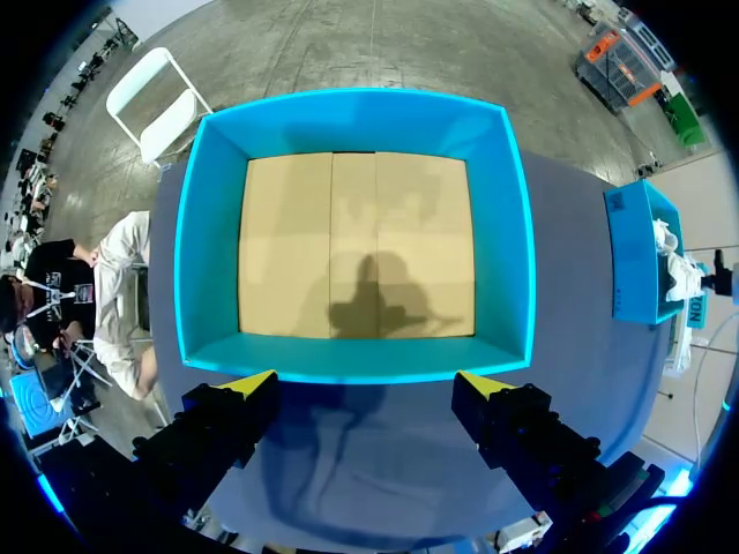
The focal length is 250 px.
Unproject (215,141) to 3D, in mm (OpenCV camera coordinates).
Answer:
(-200, -186, 234)

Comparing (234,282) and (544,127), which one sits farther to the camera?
(544,127)

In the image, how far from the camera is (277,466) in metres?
0.340

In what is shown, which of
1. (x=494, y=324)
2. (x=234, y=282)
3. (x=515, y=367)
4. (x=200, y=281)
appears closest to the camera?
(x=515, y=367)

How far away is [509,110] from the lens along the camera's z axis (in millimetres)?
1129

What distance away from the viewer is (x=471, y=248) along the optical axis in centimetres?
34.1

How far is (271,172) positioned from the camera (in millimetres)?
336

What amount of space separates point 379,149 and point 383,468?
531 millimetres

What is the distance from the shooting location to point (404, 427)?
1.124 ft

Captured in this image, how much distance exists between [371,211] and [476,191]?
160mm

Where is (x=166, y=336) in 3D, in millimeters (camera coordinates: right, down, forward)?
(-379, 101, 338)

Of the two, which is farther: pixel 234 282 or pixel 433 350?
pixel 234 282

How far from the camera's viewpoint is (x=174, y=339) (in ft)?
1.109

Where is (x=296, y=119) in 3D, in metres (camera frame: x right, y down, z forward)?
(-0.090, -0.205, 0.248)

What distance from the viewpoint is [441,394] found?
0.343 metres

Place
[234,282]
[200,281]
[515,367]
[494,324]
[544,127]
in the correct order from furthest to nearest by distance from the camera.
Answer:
[544,127], [234,282], [494,324], [200,281], [515,367]

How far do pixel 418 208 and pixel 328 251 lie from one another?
14.4 centimetres

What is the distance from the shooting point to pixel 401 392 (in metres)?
0.342

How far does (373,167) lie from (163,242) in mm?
406

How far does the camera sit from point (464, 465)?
0.343 metres

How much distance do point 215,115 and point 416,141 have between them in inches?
10.86

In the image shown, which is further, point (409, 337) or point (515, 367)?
point (409, 337)

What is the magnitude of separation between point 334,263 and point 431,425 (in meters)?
0.301
